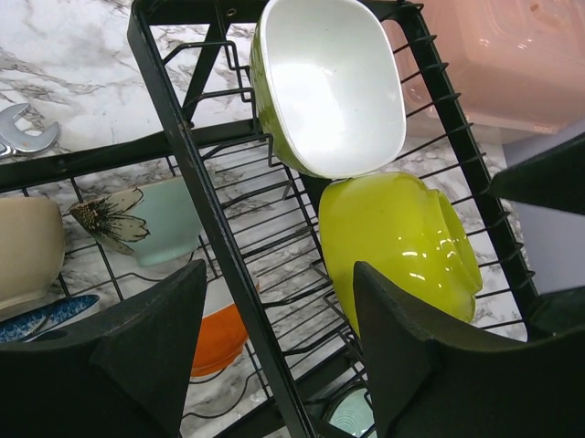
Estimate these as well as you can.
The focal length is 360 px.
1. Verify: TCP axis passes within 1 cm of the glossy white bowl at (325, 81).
nope
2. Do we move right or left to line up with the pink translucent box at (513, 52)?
right
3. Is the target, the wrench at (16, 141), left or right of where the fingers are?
left
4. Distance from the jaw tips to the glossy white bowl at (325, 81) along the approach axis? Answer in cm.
roughly 13.8 cm
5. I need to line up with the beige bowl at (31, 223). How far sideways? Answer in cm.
17.2 cm to the left
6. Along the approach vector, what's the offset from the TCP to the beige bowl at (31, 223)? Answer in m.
roughly 0.073 m
